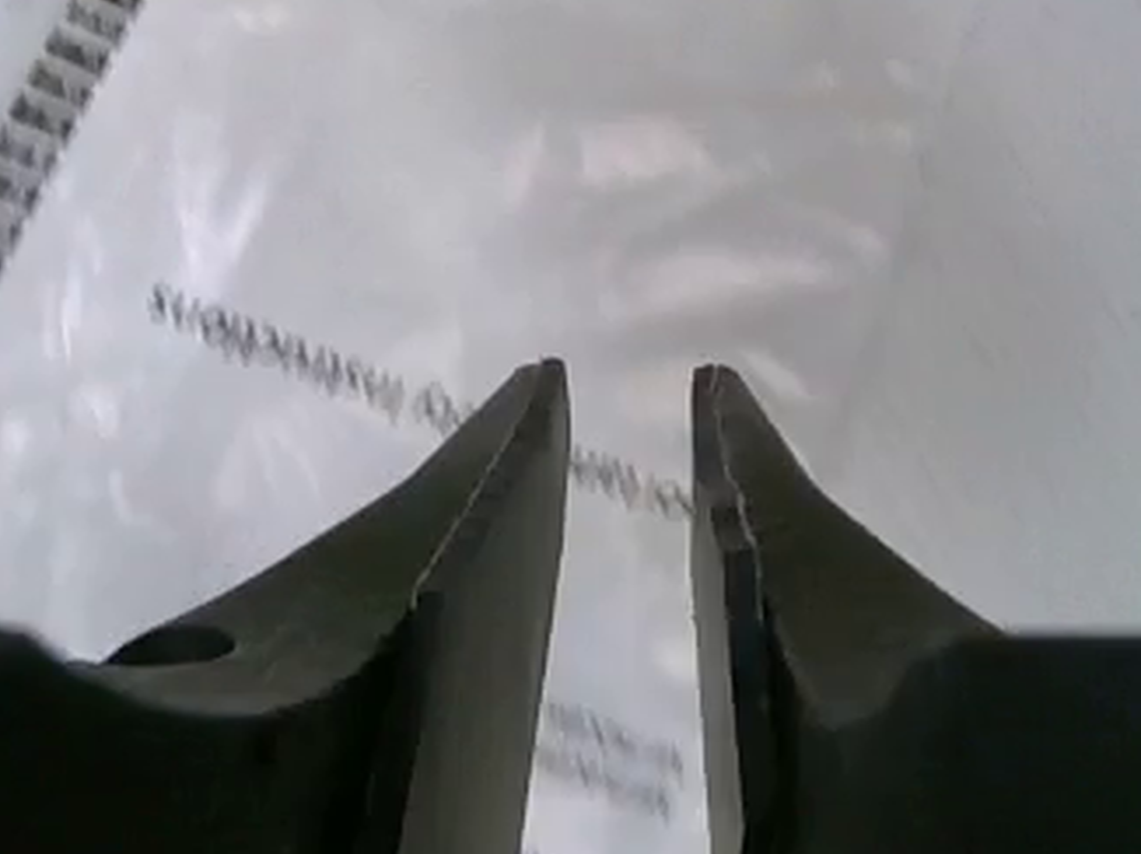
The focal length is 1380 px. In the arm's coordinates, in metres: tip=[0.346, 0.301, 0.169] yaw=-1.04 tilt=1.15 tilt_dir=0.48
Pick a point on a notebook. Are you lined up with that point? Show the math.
Notebook: pixel (474, 120)
Spot straight below the gripper: (582, 501)
Gap right in the picture ≈ -0.026 m
Gap up in the picture ≈ 0.082 m
Picture right, in the arm's axes = (cos(yaw), sin(yaw)) = (cos(-1.04), sin(-1.04)) = (0.506, -0.862)
Picture up, in the arm's axes = (-sin(yaw), cos(yaw)) = (0.862, 0.506)
Move = gap right × picture right + gap up × picture up = -0.026 × (0.506, -0.862) + 0.082 × (0.862, 0.506) = (0.058, 0.064) m
New position = tip + move = (0.346, 0.301) + (0.058, 0.064) = (0.404, 0.365) m
Length of the move = √(0.058² + 0.064²) = 0.086 m
Lined up (within 0.02 m)? 0.086 ≥ 0.02, so no
